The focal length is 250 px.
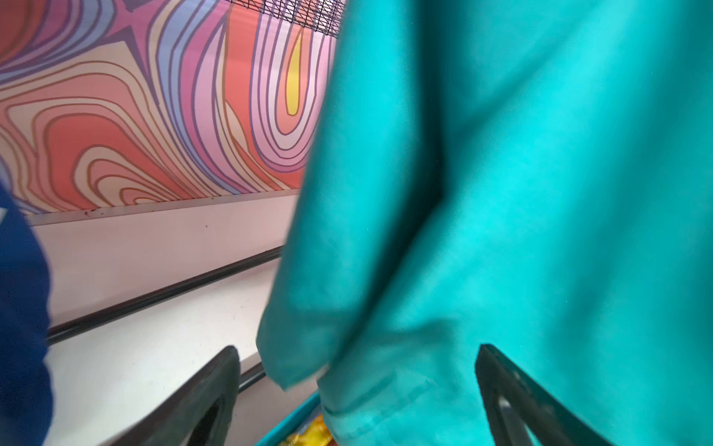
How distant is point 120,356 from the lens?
1.052ft

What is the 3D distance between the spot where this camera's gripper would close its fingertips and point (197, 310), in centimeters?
38.9

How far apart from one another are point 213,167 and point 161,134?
101mm

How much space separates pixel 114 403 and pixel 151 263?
0.181 m

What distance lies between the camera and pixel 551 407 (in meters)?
0.063

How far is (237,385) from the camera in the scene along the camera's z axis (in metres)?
0.094

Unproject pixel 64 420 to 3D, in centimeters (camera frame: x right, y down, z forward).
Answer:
(-32.3, 20.6, 27.4)

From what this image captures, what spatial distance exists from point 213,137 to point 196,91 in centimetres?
8.2

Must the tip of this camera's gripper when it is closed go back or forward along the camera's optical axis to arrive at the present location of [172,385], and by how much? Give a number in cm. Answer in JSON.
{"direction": "forward", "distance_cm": 22.7}

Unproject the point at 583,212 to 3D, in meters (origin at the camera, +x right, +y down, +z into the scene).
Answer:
(0.083, -0.003, 0.092)

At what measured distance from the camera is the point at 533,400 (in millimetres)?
66

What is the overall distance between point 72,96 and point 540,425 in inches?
21.41

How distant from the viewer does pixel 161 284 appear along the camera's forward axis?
39.0 cm

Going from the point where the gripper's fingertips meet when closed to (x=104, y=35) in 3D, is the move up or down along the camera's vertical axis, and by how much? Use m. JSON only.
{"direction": "up", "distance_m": 0.266}

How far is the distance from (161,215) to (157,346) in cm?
22.6

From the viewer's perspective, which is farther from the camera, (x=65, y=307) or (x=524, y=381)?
(x=65, y=307)

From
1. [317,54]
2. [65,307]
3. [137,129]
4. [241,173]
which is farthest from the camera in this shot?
[241,173]

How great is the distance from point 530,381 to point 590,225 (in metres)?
0.061

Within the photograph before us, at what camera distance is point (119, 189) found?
0.441 metres

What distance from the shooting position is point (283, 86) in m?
0.471

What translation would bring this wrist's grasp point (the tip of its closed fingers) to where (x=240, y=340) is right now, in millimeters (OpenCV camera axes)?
(-181, 122, 286)

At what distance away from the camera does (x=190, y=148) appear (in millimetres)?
459

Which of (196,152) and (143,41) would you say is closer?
(143,41)

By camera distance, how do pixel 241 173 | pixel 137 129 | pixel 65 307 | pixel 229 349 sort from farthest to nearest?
pixel 241 173, pixel 137 129, pixel 65 307, pixel 229 349

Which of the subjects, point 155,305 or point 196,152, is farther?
point 196,152

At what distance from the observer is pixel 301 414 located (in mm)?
253

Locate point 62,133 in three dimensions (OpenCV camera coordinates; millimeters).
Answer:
(-418, -114, 352)
